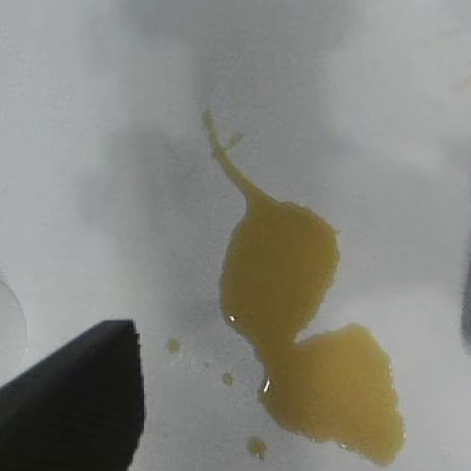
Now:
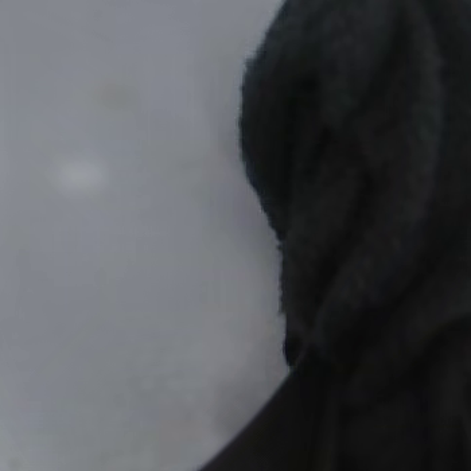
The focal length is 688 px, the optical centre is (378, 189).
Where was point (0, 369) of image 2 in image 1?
[196, 326]
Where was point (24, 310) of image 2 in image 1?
[208, 297]
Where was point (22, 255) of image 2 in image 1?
[208, 271]
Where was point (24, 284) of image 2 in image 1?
[208, 285]
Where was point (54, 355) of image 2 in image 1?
[220, 319]
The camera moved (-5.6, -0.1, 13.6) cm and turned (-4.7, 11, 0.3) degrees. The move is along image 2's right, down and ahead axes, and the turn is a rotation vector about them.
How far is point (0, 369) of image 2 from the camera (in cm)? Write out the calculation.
Same point in image 1: (196, 326)
Lens distortion: too large to triangulate
Depth ~ 13.8 cm
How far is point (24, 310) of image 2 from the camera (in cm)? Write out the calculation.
Same point in image 1: (208, 297)
Lens distortion: too large to triangulate
Depth ~ 13.6 cm
